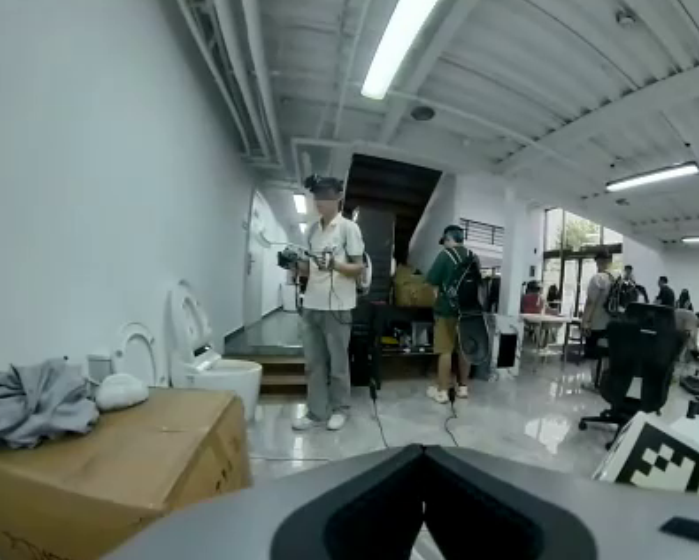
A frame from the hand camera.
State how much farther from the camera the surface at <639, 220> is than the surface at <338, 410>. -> About 1.31 m.
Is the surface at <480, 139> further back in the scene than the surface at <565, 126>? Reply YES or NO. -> YES.
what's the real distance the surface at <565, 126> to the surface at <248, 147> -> About 3.34 m.
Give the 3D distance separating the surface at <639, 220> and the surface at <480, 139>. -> About 3.77 m.
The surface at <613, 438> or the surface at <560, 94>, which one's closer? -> The surface at <613, 438>.
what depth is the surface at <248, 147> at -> About 2.93 m.
